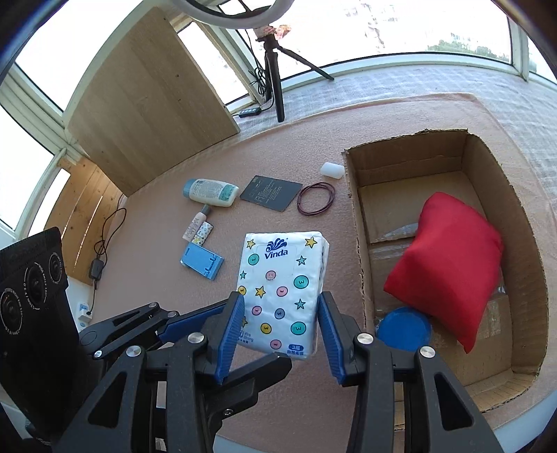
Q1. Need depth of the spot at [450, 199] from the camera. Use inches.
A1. 6.0 in

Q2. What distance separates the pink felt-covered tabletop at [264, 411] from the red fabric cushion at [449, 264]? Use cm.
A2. 23.3 cm

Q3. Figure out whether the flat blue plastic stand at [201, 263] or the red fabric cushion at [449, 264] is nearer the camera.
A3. The red fabric cushion

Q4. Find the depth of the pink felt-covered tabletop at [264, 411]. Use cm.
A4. 18.5 cm

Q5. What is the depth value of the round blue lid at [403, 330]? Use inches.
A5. 5.8 in

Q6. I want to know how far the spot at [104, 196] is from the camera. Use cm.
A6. 63.7 cm

